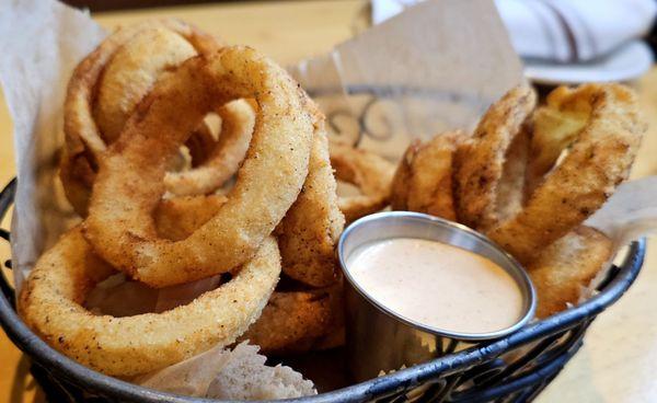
**Question:** Quick sanity check: pixel x=424, y=284 more than 20 centimetres out from the camera? Write 1 for yes and 0 for no.
**Answer:** 1

**Question:** Quick sanity check: the onion ring @ x=141, y=330 more than 45 centimetres out from the camera? Write 1 for yes and 0 for no.
**Answer:** 0

**Question:** Quick sanity check: pixel x=102, y=269 more than 70 centimetres out from the camera? Write 1 for yes and 0 for no.
**Answer:** 0

